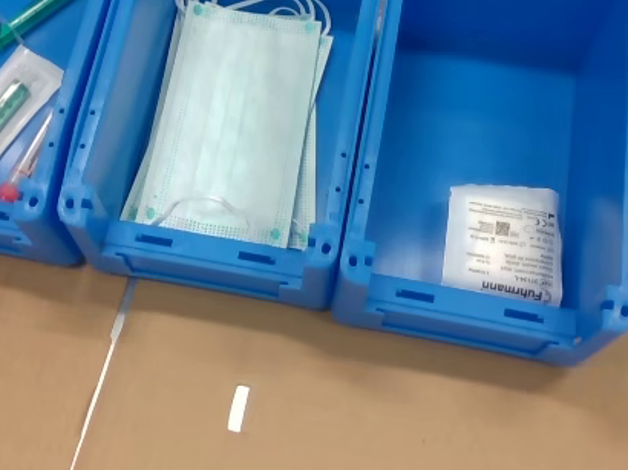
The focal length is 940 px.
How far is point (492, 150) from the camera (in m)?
0.630
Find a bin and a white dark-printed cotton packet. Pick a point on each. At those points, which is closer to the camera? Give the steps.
Bin: at (504, 127), depth: about 63.9 cm
White dark-printed cotton packet: at (498, 238), depth: about 57.4 cm
Compare the depths: 57.4 < 63.9
Closer to the camera: white dark-printed cotton packet
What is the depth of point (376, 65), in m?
0.530
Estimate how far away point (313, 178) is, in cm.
61.8
